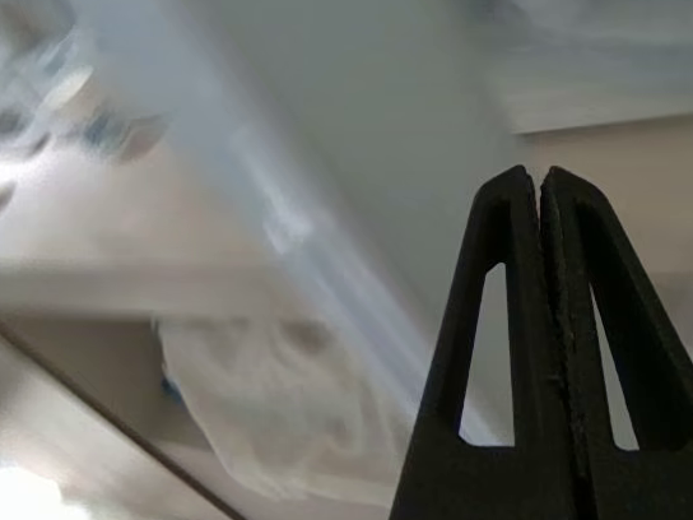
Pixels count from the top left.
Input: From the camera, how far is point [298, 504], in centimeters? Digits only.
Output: 142
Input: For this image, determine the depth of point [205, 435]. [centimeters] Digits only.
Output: 139
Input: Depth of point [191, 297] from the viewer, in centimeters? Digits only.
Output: 93
